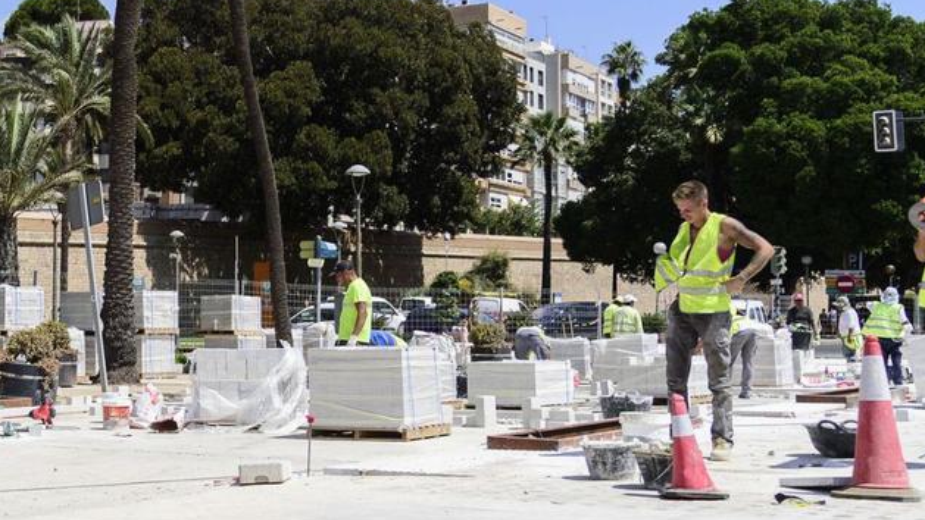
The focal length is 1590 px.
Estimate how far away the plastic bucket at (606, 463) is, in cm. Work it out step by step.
Endpoints: (584, 460), (636, 460)
Physical size ≈ 31.5 cm
Size in pixels = 636 - 584 = 52 px
Distance from the camera = focal length × physical size / size in pixels = 1590 × 31.5 / 52 = 963.2 cm
